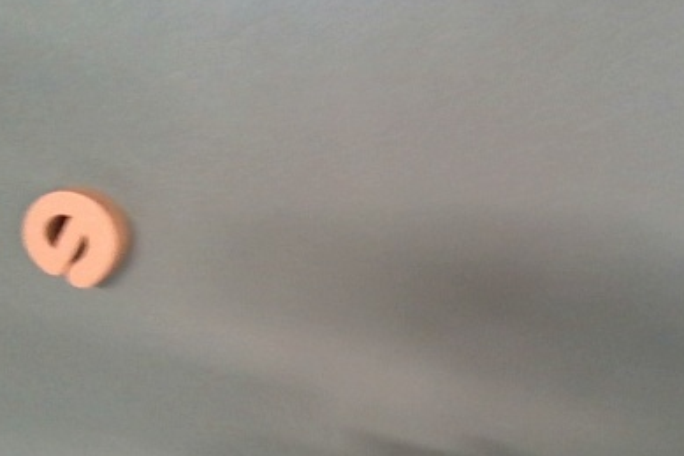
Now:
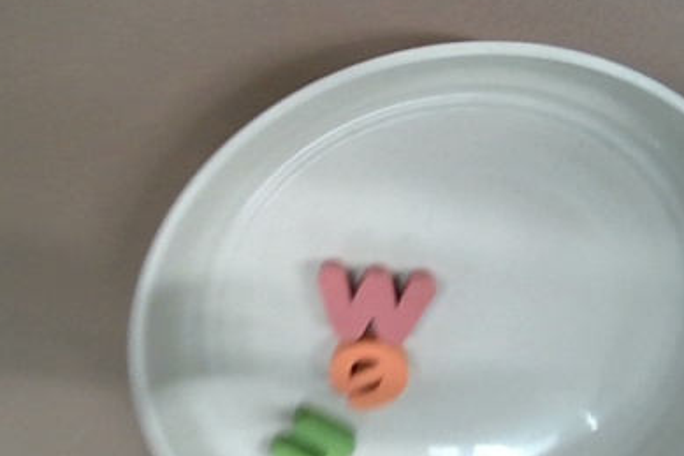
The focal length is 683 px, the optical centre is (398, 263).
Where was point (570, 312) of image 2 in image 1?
out of view
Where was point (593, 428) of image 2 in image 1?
out of view
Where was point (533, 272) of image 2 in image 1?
out of view
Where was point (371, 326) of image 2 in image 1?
out of view
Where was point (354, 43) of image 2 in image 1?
out of view
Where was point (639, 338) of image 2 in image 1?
out of view
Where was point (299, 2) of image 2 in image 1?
out of view
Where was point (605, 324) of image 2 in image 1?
out of view
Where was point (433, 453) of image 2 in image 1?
out of view
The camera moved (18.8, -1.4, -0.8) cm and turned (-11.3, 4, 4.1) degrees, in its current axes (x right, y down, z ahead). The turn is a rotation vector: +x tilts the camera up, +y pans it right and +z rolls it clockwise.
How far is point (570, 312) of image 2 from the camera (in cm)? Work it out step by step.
Match in image 1: out of view, so can't triangulate
Depth by eye ≈ 22.5 cm
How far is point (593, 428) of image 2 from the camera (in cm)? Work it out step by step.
Match in image 1: out of view, so can't triangulate
Depth by eye ≈ 24.5 cm
